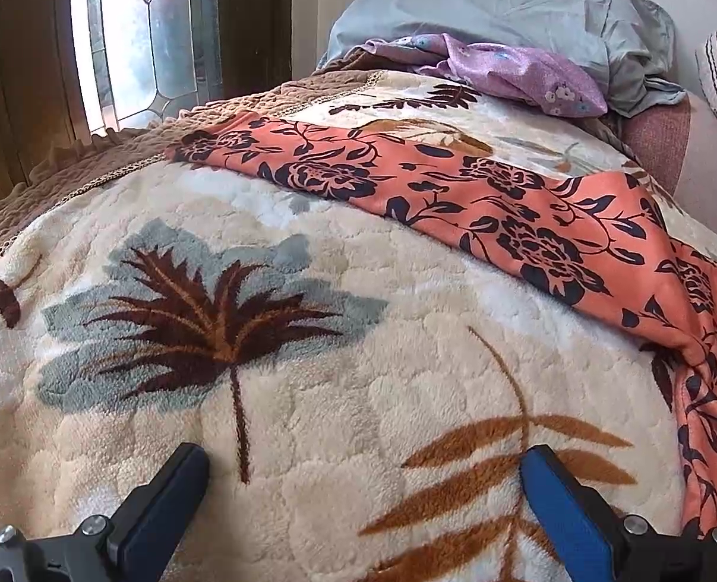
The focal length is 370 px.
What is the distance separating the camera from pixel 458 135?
0.332 metres

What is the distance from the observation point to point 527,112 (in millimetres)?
415

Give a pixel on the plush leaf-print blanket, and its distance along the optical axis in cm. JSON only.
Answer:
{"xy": [305, 303], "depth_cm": 14.5}

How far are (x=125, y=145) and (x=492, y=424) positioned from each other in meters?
0.417

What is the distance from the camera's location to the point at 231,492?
84 millimetres

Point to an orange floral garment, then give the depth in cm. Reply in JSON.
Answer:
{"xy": [485, 196], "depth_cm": 22.6}

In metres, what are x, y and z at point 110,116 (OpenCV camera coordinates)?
(-0.509, -0.385, 0.567)

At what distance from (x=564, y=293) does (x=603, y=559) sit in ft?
0.428

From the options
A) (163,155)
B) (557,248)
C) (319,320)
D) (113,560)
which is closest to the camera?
(113,560)

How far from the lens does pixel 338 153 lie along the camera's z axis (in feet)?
0.899

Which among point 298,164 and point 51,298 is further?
point 298,164

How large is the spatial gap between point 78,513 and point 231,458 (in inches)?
2.21

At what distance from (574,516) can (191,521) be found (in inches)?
3.89

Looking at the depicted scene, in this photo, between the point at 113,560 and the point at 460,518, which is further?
the point at 460,518

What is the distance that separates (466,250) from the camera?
183mm

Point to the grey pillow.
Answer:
[497, 4]

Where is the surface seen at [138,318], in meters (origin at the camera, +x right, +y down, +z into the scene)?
(-0.091, 0.009, 0.131)

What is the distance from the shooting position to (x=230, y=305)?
140 mm

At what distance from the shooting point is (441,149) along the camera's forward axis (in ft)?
0.959

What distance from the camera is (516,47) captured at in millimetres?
406

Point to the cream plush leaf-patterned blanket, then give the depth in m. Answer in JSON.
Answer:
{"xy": [305, 351], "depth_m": 0.125}
